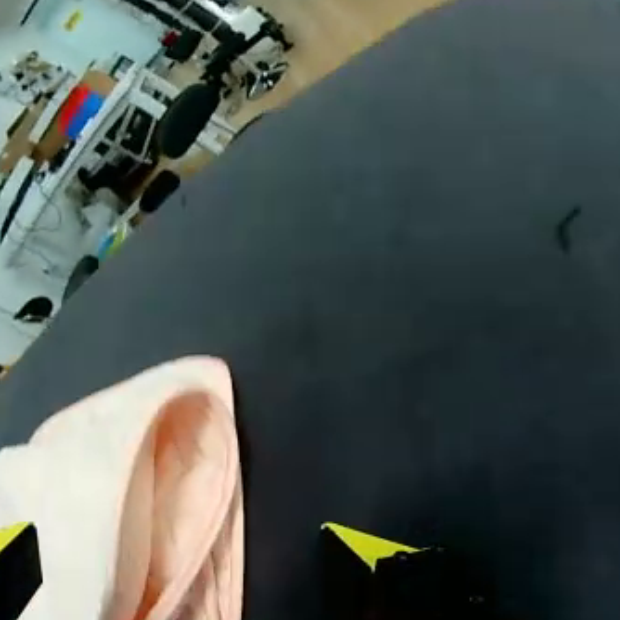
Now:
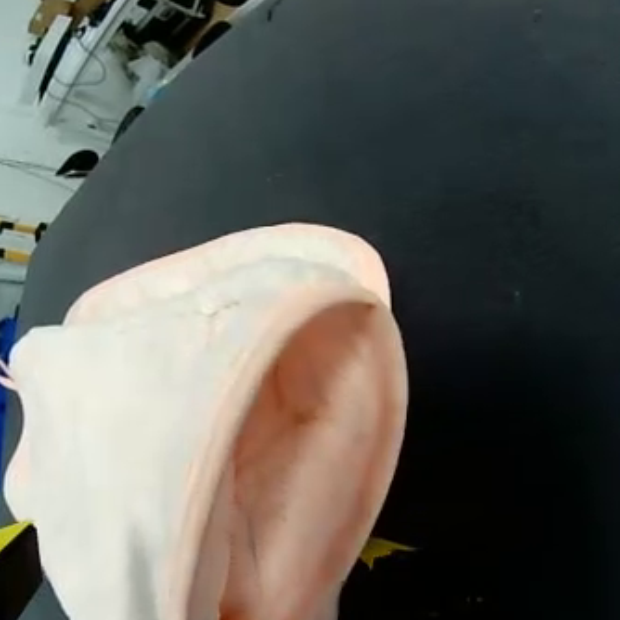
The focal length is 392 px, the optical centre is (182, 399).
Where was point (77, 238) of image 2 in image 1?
[38, 377]
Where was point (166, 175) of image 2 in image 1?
[109, 327]
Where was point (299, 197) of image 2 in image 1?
[190, 340]
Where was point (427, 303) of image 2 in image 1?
[253, 389]
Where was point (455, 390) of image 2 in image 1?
[269, 432]
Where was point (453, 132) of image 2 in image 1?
[272, 283]
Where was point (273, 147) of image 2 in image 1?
[177, 306]
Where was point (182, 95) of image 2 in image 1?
[125, 262]
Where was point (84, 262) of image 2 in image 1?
[45, 397]
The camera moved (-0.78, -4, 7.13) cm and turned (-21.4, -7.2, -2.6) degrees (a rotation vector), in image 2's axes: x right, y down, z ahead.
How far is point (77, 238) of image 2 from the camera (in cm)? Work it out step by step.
Same point in image 1: (38, 377)
Lens distortion: too large to triangulate
Estimated depth ≈ 39.3 cm
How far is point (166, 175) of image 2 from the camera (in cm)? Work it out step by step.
Same point in image 1: (109, 327)
Lens distortion: too large to triangulate
Estimated depth ≈ 22.2 cm
